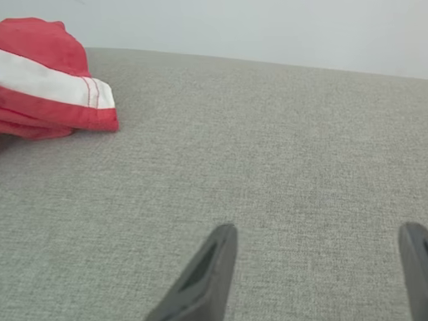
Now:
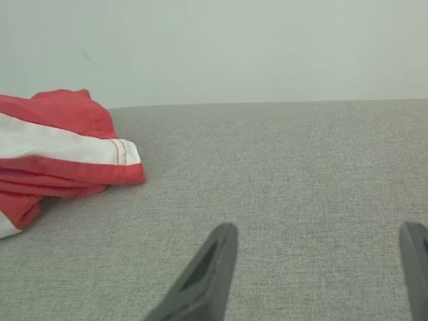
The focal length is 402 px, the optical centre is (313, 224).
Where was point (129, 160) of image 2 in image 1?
[101, 104]
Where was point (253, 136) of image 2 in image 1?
[244, 95]
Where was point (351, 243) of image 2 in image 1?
[342, 223]
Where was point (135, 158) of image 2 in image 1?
[109, 102]
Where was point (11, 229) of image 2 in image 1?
out of view
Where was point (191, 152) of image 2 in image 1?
[174, 104]
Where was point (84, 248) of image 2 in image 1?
[41, 196]
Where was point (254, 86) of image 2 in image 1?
[248, 44]
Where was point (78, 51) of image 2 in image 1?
out of view
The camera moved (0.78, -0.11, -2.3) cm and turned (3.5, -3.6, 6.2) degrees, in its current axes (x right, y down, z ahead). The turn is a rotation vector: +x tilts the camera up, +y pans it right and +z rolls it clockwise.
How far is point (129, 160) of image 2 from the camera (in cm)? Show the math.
Match in image 1: (101, 104)
Lens distortion: small
Without the rotation = (101, 104) rotated by (-3.5, 3.6, -6.2) degrees = (125, 155)
Disparity in y = 155 − 160 = -5 px, too small to triangulate
Estimated depth ≈ 30.0 cm
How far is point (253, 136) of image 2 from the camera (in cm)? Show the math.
Match in image 1: (244, 95)
Lens distortion: small
Without the rotation = (244, 95) rotated by (-3.5, 3.6, -6.2) degrees = (259, 129)
Disparity in y = 129 − 136 = -7 px, too small to triangulate
Estimated depth ≈ 37.0 cm
